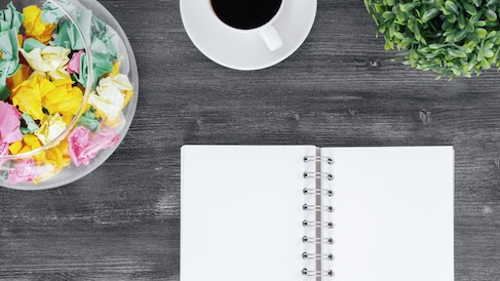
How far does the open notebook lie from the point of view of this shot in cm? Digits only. 79.5
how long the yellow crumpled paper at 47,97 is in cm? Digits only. 5.8
